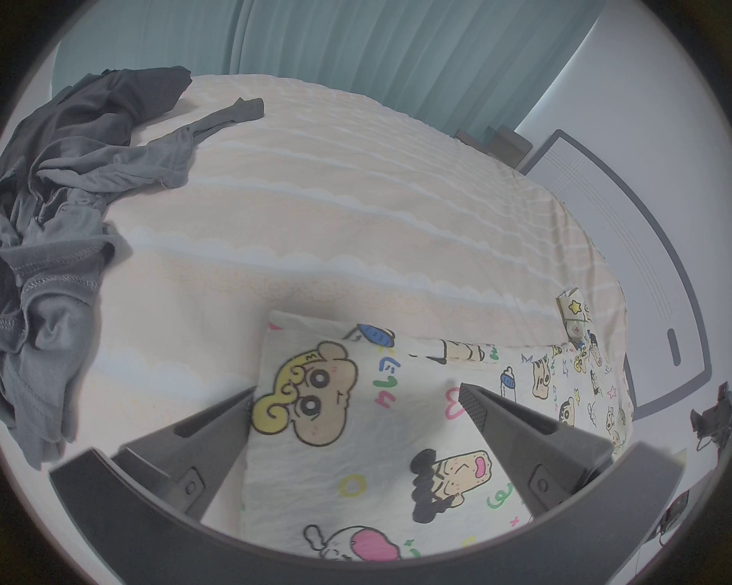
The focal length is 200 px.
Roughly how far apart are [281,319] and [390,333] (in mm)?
60

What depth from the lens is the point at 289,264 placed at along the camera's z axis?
115mm

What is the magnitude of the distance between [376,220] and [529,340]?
0.639 ft

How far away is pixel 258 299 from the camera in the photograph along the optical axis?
0.097m

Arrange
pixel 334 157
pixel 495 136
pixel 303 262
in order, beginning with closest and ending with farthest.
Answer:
pixel 303 262
pixel 334 157
pixel 495 136

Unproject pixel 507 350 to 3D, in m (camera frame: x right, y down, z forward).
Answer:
(0.119, 0.049, 0.140)

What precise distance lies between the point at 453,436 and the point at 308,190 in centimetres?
21.1

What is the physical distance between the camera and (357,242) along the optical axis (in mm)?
144

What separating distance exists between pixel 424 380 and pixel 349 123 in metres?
0.434

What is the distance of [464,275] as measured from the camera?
0.171 m

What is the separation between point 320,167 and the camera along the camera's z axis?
0.608 ft

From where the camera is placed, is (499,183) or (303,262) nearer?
(303,262)

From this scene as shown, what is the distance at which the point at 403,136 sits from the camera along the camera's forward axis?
38.7 cm

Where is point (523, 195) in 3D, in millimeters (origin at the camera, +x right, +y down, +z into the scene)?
(568, -349, 548)

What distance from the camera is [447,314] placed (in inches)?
5.46

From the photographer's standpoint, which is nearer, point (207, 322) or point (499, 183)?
point (207, 322)

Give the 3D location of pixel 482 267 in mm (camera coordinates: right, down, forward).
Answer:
(124, -27, 191)

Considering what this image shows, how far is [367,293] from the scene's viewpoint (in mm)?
123

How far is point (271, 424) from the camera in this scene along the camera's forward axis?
68 millimetres

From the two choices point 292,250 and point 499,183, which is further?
point 499,183

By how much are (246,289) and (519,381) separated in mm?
211

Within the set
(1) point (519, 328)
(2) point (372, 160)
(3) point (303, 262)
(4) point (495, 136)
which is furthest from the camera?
(4) point (495, 136)

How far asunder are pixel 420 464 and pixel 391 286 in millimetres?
107
